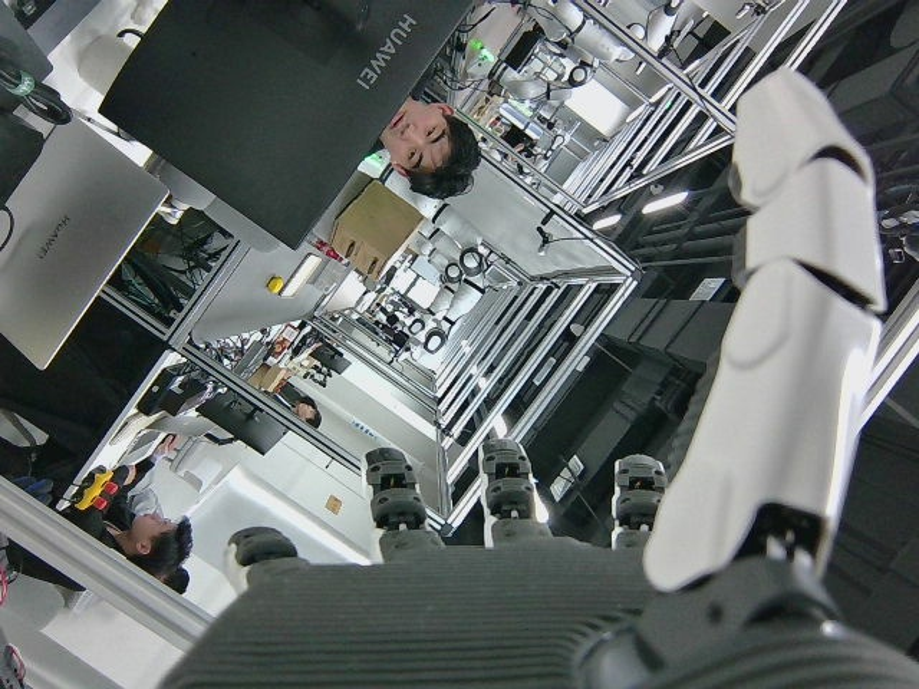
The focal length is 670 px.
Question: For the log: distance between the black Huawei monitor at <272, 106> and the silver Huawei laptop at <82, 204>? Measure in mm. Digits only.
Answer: 339

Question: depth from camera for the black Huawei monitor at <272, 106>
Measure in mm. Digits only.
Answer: 827

